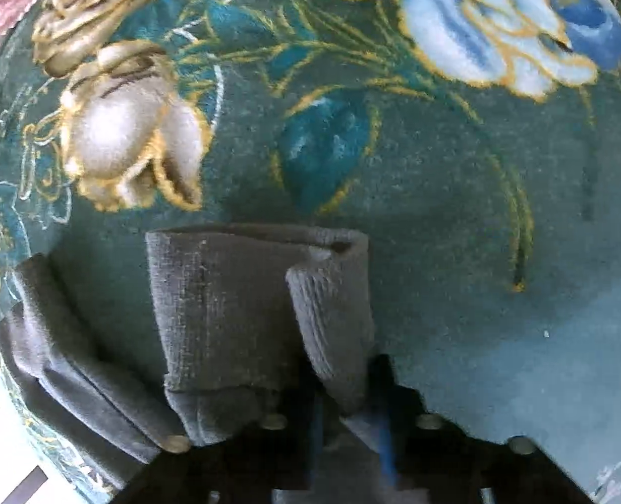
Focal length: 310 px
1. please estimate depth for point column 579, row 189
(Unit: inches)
4.6 in
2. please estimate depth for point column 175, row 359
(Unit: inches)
4.0 in
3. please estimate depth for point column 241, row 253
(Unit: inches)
4.2 in
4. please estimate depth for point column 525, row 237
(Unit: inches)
4.9 in
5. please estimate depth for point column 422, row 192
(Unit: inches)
5.1 in
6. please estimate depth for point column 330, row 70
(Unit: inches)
5.0 in
